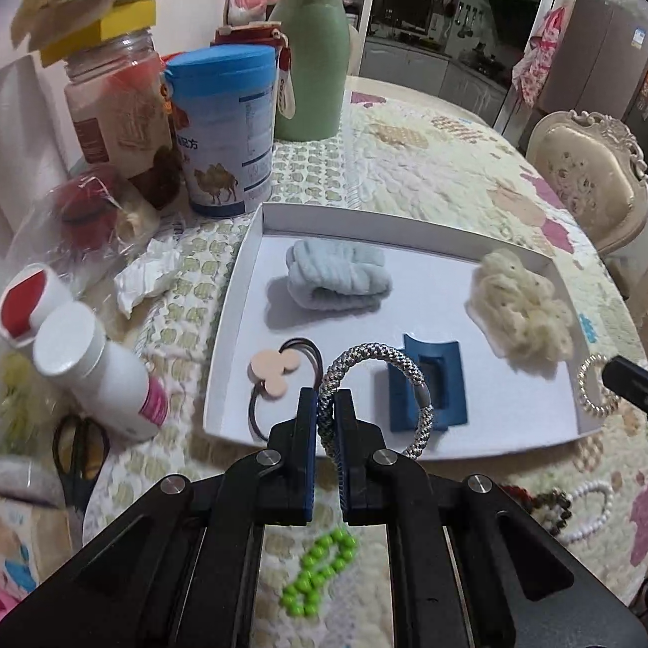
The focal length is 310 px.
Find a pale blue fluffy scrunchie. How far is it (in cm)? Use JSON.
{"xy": [330, 275], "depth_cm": 21.6}
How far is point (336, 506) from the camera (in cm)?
17.8
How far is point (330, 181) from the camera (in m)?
0.347
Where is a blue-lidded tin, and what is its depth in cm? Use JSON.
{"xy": [222, 86], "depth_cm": 17.9}
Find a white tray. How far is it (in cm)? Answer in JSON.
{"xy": [516, 410], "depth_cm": 21.9}
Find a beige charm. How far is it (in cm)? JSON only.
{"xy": [266, 365], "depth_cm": 21.4}
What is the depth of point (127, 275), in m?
0.215
